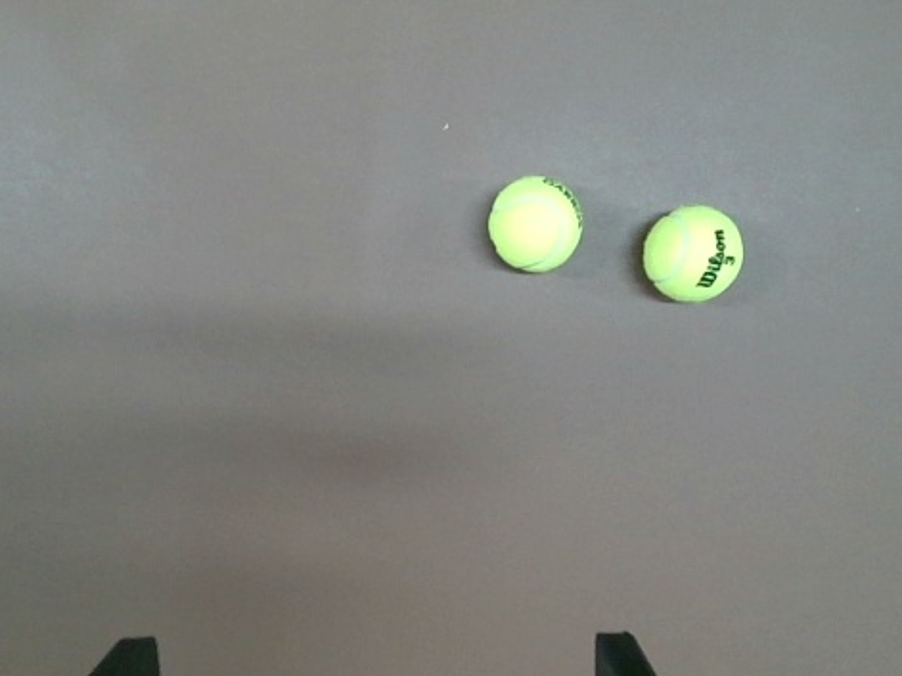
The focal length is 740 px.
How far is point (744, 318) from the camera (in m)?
0.568
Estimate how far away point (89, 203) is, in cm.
59.8
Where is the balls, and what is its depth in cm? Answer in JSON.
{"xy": [537, 225], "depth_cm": 51.3}
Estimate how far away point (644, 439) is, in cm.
58.9
